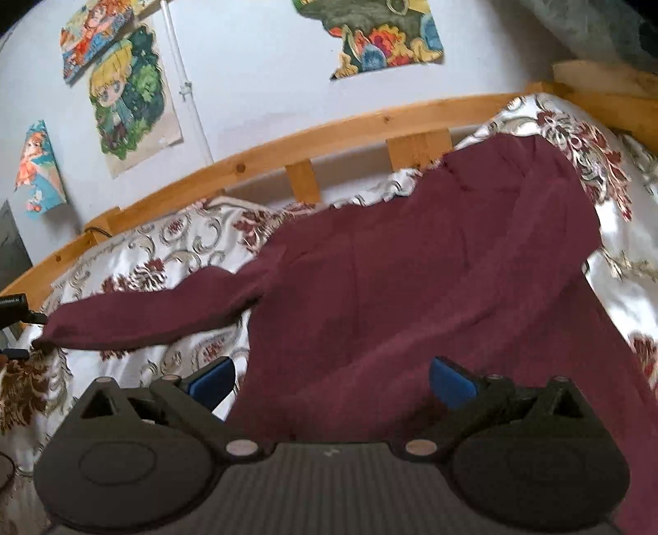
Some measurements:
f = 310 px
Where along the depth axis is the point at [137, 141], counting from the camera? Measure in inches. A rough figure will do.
23
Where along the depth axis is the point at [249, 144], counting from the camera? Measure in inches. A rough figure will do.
23
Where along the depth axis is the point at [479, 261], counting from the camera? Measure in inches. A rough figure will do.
11
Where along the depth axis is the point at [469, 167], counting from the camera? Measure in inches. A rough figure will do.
15
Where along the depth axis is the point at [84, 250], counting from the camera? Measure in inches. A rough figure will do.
23
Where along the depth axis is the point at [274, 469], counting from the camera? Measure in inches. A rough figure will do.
2
